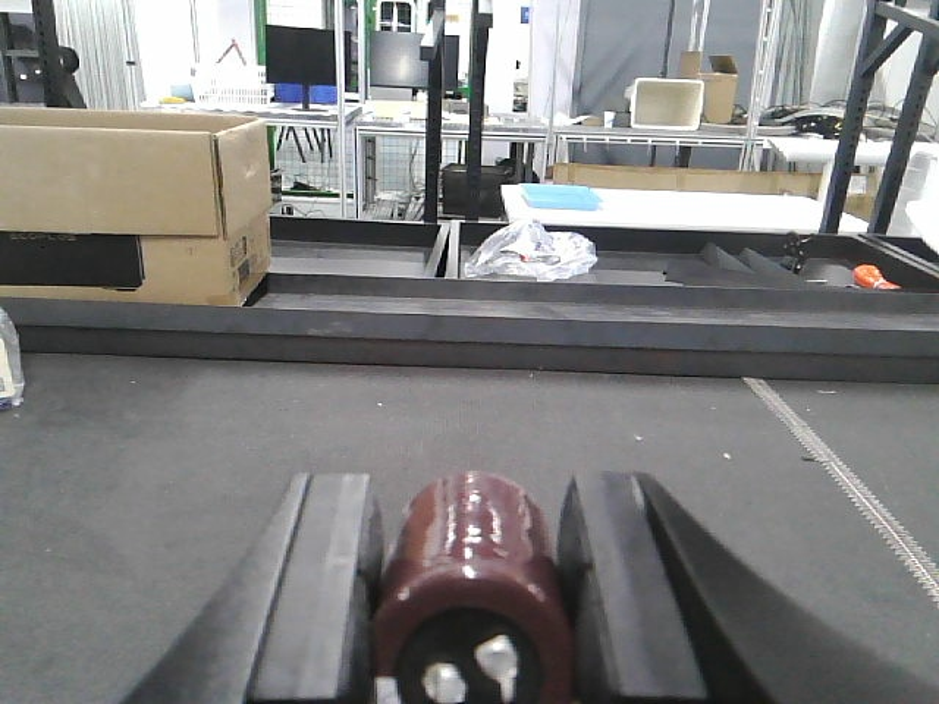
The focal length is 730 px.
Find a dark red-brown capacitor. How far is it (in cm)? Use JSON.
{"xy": [473, 571], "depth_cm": 8.9}
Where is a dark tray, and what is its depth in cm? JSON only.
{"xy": [354, 254], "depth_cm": 168.7}
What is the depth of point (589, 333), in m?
0.92
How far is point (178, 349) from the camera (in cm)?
94.3
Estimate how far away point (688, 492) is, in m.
0.71
